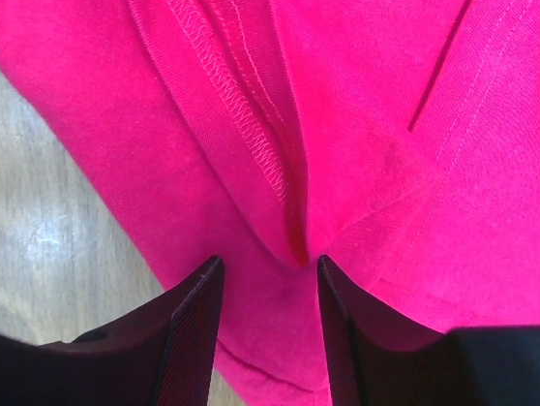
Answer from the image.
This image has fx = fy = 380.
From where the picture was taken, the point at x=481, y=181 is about 15.6 centimeters away.
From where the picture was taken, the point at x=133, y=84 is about 12.6 centimeters away.
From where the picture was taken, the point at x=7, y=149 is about 12.9 centimeters away.
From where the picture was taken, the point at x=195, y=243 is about 14.8 centimeters away.
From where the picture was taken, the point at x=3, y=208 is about 13.5 centimeters away.
